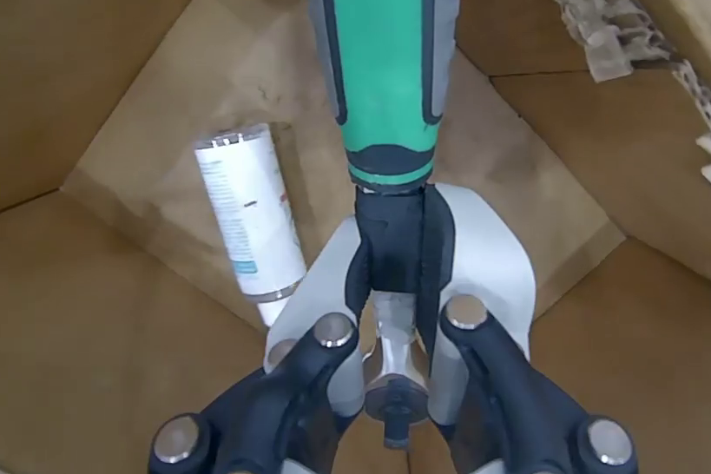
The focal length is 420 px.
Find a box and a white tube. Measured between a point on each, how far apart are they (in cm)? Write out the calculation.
Box: pixel (60, 136), depth ≈ 20.2 cm
White tube: pixel (240, 171), depth ≈ 20.7 cm
Offset in the image plane ≈ 9.0 cm
Depth offset = 20.7 - 20.2 = 0.5 cm
Total distance = √(offset in the image plane² + depth offset²) = √(9.0² + 0.5²) = 9.0 cm
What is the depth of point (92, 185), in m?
0.241
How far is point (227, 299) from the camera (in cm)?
27.1
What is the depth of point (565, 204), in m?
0.267
